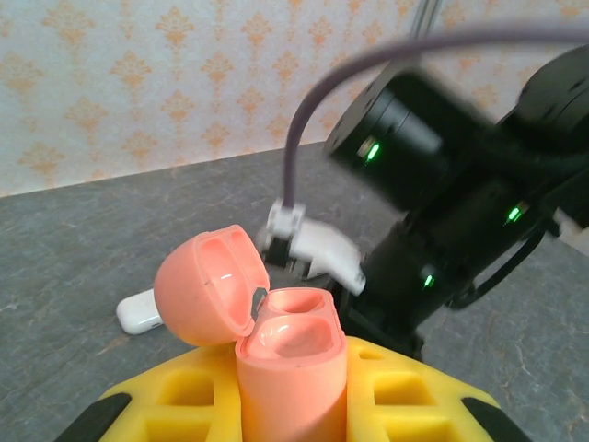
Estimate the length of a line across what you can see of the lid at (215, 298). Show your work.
Actual size ≈ 2.0 cm
Endpoints: (190, 239), (233, 341)
Size in the image = √((233 − 190)² + (341 − 239)²) = 111 px
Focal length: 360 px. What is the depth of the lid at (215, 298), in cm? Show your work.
Distance from the camera = focal length × actual size ÷ size in the image = 360 × 2.0 ÷ 111 = 6.5 cm
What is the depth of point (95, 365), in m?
0.348
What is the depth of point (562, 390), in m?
0.406
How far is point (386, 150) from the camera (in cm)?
18.4
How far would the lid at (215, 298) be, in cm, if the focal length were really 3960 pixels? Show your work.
Distance from the camera = focal length × actual size ÷ size in the image = 3960 × 2.0 ÷ 111 = 71.4 cm
